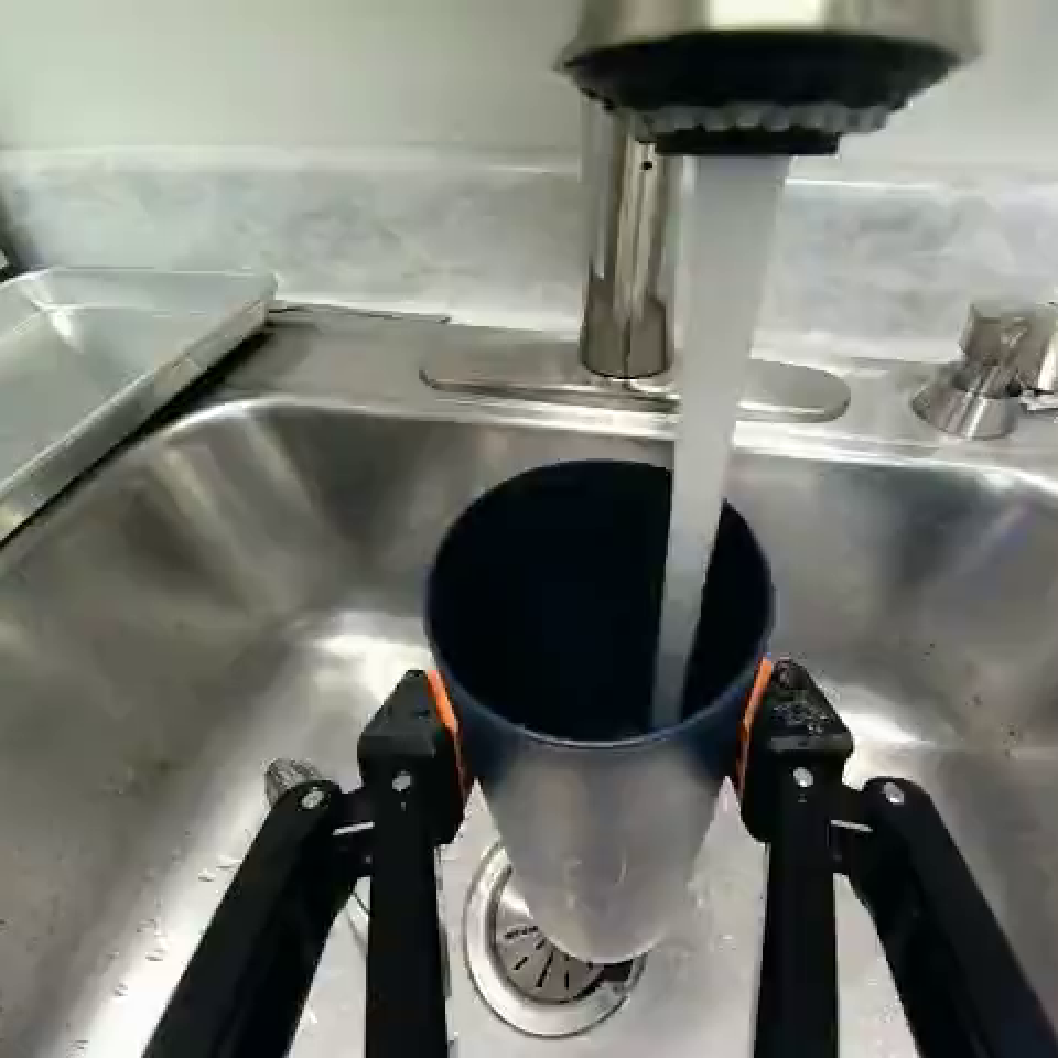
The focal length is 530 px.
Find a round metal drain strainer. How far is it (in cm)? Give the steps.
Position in the image: (549, 992)
Opposite edges: (468, 906), (605, 1017)
Apparent span = sqrt((605 - 468)^2 + (1017 - 906)^2) = 176 px
True span: about 10.1 cm
Distance = focal length * true span / apparent span = 530 * 10.1 / 176 = 30.4 cm
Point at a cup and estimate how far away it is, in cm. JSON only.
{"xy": [545, 574], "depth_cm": 15.5}
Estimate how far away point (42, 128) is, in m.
0.37
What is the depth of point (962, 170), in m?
0.30
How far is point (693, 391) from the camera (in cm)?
9.2
